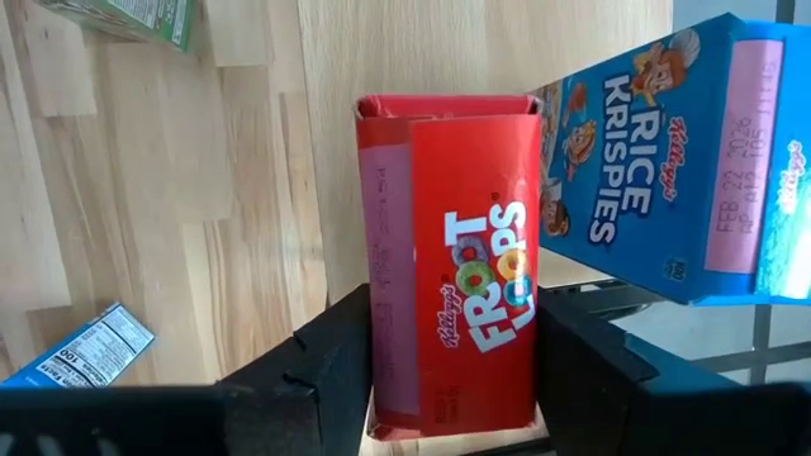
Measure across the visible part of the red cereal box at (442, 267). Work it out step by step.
Real span ~ 3.4 cm
Endpoints: (370, 267), (535, 267)
Span in the image = 535 - 370 = 165 px
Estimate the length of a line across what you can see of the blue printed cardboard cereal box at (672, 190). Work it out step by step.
Real span ~ 7.2 cm
Endpoints: (672, 34), (672, 299)
Span in the image = 299 - 34 = 265 px
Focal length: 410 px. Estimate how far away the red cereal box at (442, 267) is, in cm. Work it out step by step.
Depth = focal length * real span / span in the image = 410 * 3.4 / 165 = 8.4 cm
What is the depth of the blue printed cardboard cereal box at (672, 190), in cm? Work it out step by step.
Depth = focal length * real span / span in the image = 410 * 7.2 / 265 = 11.1 cm
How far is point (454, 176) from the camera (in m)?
0.08
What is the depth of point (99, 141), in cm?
30.7
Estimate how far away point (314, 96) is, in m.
0.19
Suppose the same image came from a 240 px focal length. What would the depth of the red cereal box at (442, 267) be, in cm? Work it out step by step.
Depth = focal length * real span / span in the image = 240 * 3.4 / 165 = 4.9 cm
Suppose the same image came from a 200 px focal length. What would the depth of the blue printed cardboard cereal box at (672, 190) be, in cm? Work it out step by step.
Depth = focal length * real span / span in the image = 200 * 7.2 / 265 = 5.4 cm
